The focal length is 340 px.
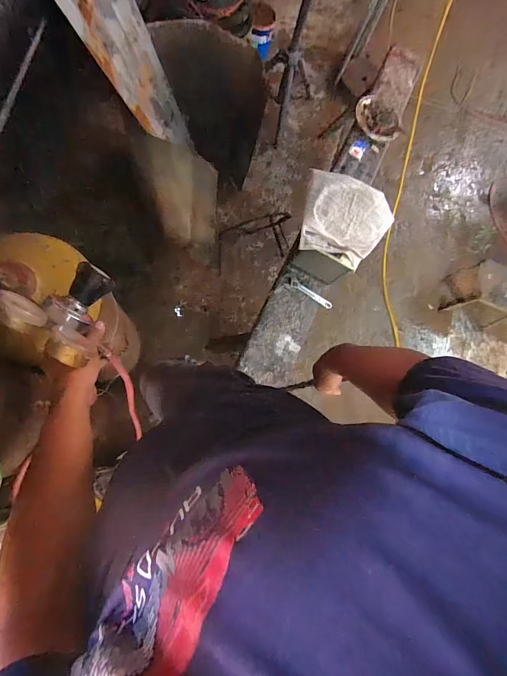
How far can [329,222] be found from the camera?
1030mm

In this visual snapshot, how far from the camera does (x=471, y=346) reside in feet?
5.839

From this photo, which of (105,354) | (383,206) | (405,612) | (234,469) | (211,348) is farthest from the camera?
(211,348)

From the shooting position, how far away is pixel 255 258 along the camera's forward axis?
160.6 centimetres

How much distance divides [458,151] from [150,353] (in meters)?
1.967

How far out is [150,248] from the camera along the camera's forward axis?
152.1 cm

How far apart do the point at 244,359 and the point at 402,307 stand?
0.979 meters

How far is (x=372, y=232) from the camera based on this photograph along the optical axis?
1.050 metres

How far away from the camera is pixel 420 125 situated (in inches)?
71.67

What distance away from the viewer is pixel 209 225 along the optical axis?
1.252 m

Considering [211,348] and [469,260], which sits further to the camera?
[469,260]

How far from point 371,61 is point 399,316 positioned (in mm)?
1286

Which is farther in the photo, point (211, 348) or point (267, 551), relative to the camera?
point (211, 348)

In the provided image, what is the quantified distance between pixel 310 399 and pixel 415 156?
1744mm

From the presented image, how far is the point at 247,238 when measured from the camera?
1584mm

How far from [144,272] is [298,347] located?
2.756 ft

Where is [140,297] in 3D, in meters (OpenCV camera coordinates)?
(-0.538, -0.199, 1.591)

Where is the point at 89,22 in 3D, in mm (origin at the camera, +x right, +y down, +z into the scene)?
(-395, -761, 767)

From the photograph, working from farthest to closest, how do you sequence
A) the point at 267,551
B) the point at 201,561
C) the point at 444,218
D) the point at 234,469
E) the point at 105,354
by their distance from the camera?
1. the point at 444,218
2. the point at 105,354
3. the point at 234,469
4. the point at 201,561
5. the point at 267,551

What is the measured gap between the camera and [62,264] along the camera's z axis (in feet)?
2.011

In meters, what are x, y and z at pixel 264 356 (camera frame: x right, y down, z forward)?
(0.032, 0.056, 1.130)

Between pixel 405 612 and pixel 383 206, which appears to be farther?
pixel 383 206
